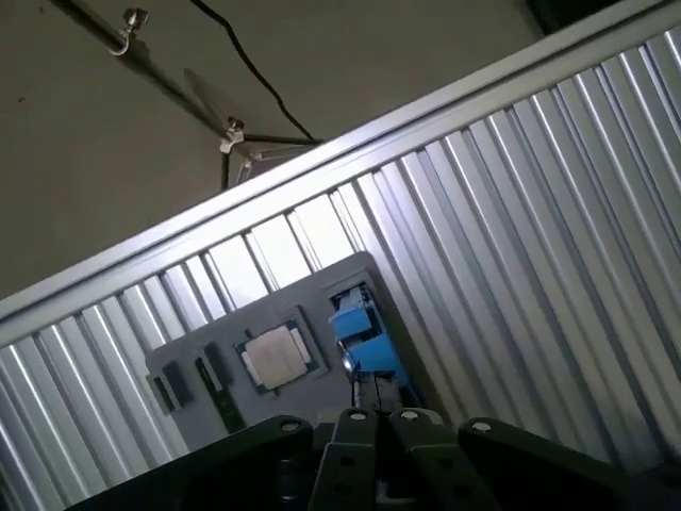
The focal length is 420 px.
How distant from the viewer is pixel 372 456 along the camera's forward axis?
88mm

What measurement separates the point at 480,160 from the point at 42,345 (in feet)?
1.321

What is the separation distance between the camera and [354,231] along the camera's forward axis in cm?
34.9

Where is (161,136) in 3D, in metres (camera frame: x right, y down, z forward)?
(-0.490, -0.342, 1.149)

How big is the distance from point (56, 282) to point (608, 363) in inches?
18.37

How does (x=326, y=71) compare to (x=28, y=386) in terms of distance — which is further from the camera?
(x=326, y=71)

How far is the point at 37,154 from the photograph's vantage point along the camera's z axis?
116.0 centimetres

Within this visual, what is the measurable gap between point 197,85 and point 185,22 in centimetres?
17.5

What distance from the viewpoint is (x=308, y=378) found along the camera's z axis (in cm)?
34.3

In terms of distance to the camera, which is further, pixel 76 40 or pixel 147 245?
pixel 76 40

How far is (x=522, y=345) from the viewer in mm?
348

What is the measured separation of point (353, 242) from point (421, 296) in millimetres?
72

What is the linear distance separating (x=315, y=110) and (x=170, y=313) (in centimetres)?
90.3

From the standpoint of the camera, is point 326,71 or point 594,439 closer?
point 594,439

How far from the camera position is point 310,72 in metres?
1.131

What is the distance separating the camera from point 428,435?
0.331ft

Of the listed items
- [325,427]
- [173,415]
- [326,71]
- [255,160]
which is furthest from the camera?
[326,71]

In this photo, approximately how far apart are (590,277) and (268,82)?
1013 mm

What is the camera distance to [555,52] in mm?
345

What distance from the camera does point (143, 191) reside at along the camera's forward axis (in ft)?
3.775

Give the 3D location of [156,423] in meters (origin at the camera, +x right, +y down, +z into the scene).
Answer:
(-0.155, 0.137, 0.355)

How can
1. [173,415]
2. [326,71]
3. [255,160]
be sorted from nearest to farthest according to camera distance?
[173,415]
[255,160]
[326,71]

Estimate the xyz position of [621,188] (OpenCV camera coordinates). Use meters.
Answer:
(0.234, -0.060, 0.346)
